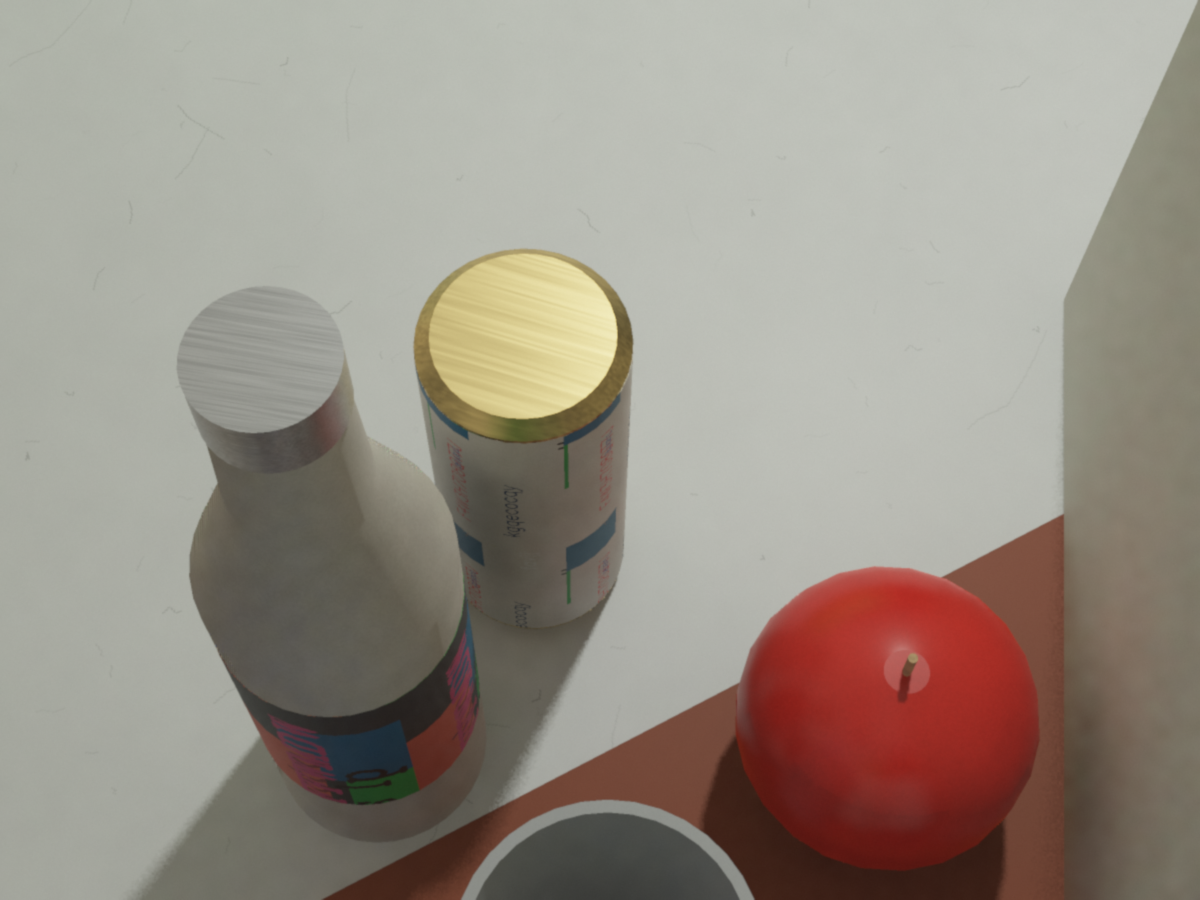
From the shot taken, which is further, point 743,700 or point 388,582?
point 743,700

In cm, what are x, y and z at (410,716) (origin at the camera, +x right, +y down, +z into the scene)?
(-4.5, 6.3, 45.3)

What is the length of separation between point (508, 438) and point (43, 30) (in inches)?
12.08

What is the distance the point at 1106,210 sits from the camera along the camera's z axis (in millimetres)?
566

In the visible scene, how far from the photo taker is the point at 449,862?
53.6 cm

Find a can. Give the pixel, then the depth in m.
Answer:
(529, 430), 0.449 m

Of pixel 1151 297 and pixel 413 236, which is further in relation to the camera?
pixel 413 236

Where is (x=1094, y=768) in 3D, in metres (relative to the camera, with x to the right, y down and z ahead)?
(0.132, 0.085, 0.512)

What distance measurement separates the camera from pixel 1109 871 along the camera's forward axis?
1.593 feet

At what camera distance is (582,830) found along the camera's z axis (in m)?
0.456

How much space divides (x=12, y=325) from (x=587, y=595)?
0.209 metres

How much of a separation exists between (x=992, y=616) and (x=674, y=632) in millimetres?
103

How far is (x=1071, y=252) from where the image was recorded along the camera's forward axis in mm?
625

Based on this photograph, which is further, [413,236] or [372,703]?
[413,236]

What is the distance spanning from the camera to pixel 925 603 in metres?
0.496

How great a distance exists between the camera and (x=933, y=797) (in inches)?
18.91

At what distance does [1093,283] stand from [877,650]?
15.5 cm

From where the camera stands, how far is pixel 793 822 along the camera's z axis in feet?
1.636
